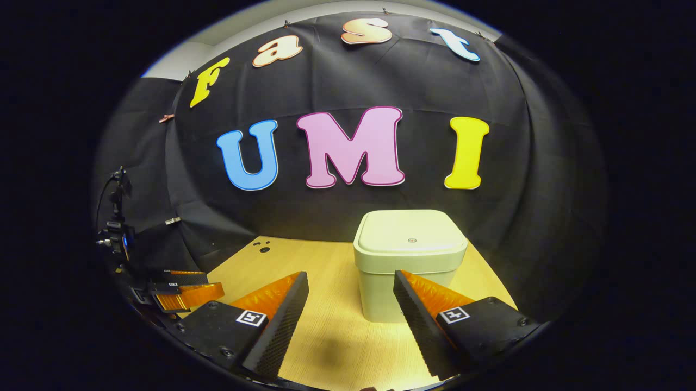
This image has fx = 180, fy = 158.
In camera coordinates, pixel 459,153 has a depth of 0.487 m.
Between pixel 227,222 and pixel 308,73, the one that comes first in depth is pixel 308,73.
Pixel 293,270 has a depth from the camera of 0.614 m.
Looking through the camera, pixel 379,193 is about 0.618 m away.
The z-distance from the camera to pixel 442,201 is 0.593 m.
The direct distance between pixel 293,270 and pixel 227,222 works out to 0.531 m.
